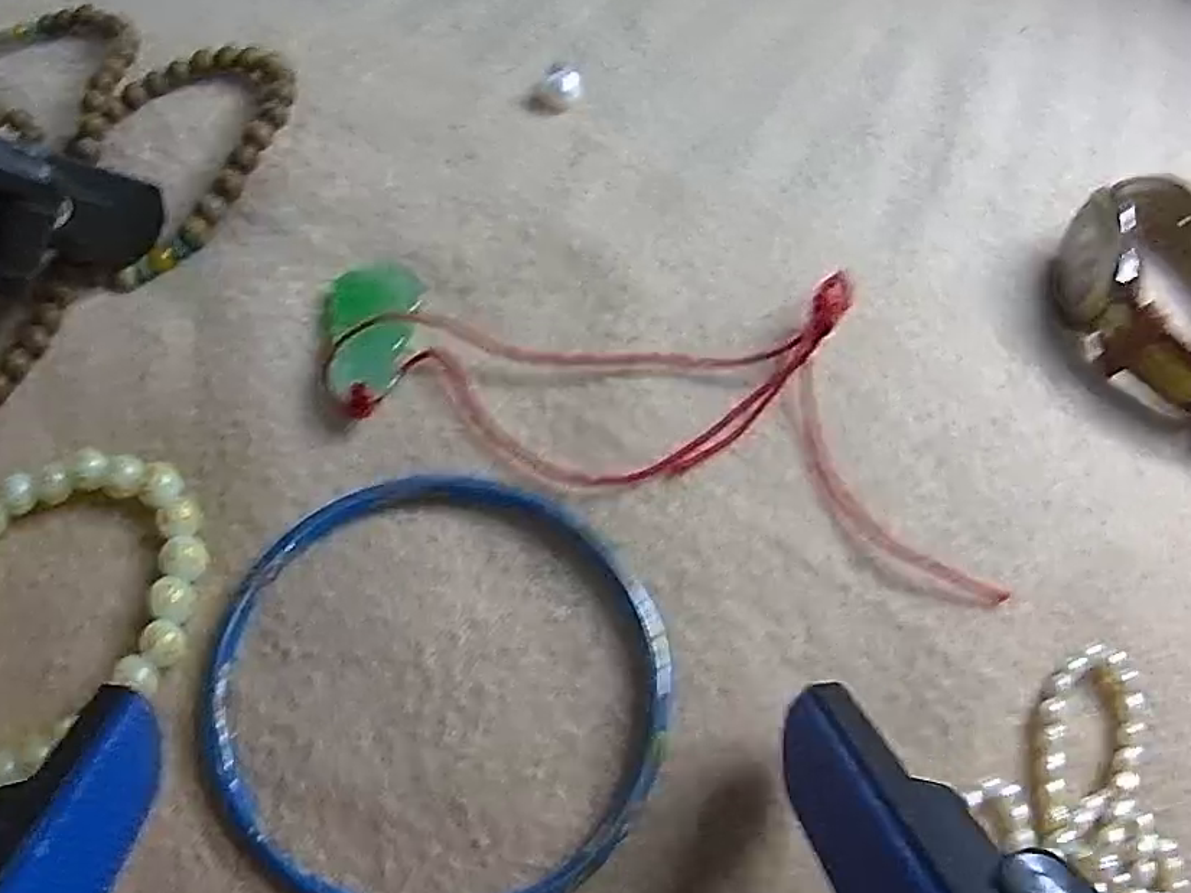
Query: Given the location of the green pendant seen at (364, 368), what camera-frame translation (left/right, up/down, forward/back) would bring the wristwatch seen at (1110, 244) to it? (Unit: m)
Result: 0.149 meters to the left / 0.027 meters down / 0.013 meters forward
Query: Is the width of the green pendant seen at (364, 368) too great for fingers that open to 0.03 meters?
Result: no
